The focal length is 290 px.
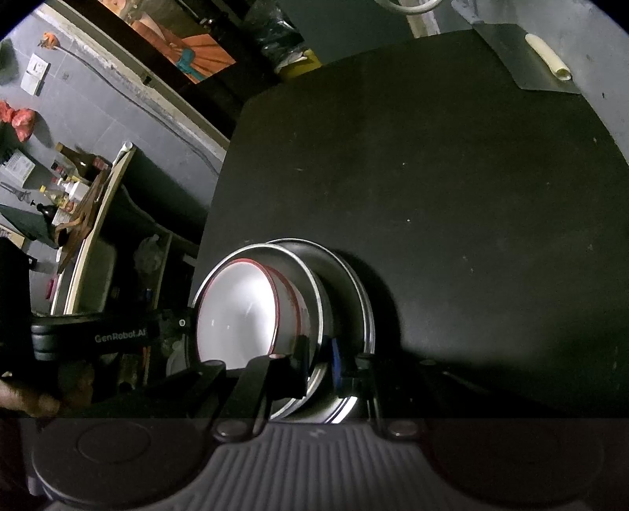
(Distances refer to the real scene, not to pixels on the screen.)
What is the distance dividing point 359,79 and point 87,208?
3.037ft

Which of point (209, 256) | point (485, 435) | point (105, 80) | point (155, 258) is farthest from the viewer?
point (155, 258)

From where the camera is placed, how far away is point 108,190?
75.8cm

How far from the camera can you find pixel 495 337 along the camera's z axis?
0.163 meters

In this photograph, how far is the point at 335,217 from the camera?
0.260 meters

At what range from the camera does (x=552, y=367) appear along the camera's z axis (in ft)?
0.445

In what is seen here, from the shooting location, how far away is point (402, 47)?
31.1 cm

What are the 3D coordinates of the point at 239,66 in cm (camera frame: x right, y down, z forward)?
(-43.1, -111.9, 124.7)

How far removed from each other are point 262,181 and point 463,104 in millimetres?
243

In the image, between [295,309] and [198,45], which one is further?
[198,45]

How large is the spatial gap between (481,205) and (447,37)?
297 mm

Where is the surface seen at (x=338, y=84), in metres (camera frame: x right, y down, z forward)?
(0.027, -0.257, 0.339)

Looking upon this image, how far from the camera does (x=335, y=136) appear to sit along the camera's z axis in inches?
11.81

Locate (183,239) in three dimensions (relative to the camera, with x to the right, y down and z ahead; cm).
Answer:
(-60.7, -14.8, 120.2)

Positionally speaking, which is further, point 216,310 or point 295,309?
point 216,310

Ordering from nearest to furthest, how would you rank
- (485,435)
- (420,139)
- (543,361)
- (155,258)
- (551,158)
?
1. (485,435)
2. (543,361)
3. (551,158)
4. (420,139)
5. (155,258)

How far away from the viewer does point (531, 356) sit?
14.6cm

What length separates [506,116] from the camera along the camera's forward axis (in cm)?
20.6

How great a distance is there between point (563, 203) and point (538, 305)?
0.284 feet

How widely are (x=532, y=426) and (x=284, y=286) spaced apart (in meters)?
0.130

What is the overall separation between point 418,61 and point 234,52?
1368 millimetres

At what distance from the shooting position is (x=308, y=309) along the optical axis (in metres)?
0.157

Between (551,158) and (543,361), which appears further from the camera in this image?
(551,158)
